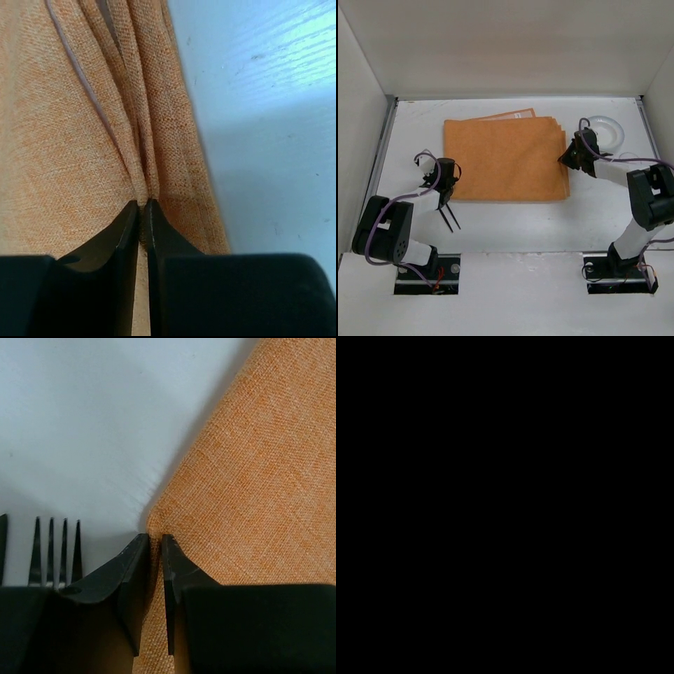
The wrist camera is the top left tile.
- Fingertips to the cloth located at (33,126), what's the distance? Give it in cm. Roughly is fine.
- roughly 9 centimetres
